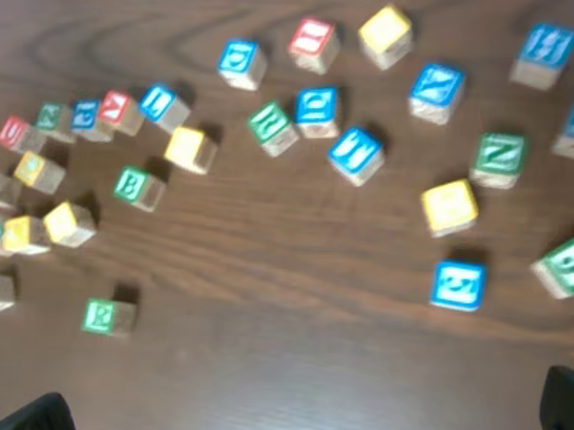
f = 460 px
> To slide the blue-lettered cube at (547, 50) away from the centre of the photo, which side of it should you push on, left or right?
A: right
B: left
B
> If the wrist camera rolled 180 degrees about its lens axis, on which side of the blue-lettered cube at (547, 50) would the yellow cube at (449, 204) appear, right or left?
A: right
B: left
A
